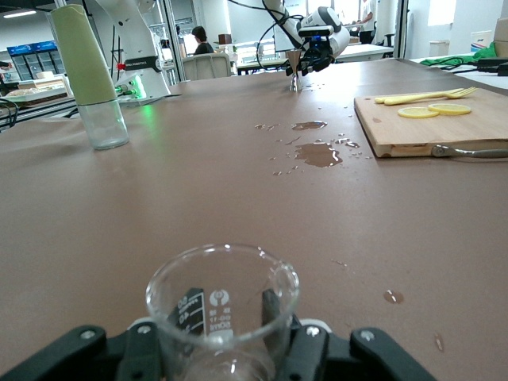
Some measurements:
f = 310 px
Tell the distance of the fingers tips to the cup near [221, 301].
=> Measured at the fingertips, my distance to the cup near [221, 301] is 0.032m.
